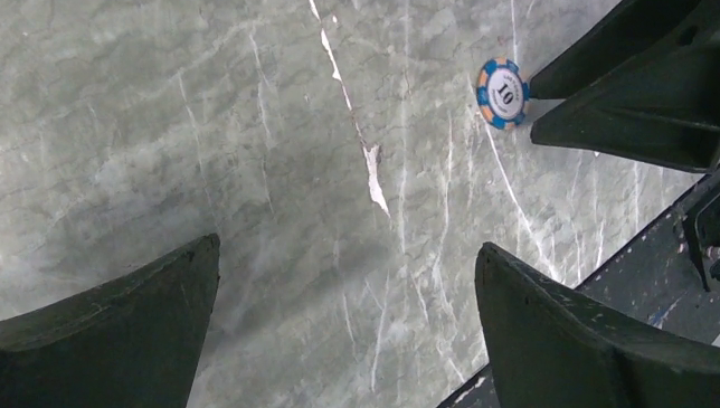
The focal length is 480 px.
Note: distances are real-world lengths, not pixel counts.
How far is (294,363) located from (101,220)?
95 mm

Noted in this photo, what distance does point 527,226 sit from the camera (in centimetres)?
28.1

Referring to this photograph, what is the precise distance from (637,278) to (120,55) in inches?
13.67

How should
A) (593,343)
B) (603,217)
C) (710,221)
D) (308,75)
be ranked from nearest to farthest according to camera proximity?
(593,343) < (308,75) < (603,217) < (710,221)

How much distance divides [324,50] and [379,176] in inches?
2.43

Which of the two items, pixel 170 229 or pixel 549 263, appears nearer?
pixel 170 229

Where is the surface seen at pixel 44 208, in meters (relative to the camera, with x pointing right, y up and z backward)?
(-0.103, -0.001, -0.158)

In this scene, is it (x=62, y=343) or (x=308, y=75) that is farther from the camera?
(x=308, y=75)

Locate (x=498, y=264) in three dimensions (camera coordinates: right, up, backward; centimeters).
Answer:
(3.5, -1.5, -12.3)

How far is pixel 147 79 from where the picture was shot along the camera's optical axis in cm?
17.4

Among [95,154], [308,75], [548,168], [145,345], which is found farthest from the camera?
[548,168]

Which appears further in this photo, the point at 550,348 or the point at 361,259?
the point at 361,259

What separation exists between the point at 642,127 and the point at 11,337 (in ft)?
0.814

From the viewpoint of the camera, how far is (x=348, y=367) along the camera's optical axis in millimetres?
218

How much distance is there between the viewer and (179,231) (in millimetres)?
180

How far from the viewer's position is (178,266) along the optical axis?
11.8 cm

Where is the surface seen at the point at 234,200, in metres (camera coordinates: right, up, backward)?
(-0.049, 0.001, -0.191)

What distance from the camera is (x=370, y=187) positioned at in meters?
0.224

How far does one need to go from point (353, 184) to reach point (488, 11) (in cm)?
13.1

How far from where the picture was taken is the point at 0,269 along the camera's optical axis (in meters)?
0.152

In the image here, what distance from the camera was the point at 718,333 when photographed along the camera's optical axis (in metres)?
0.400

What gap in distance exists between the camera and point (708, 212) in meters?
0.379

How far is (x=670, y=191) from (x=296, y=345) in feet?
1.052
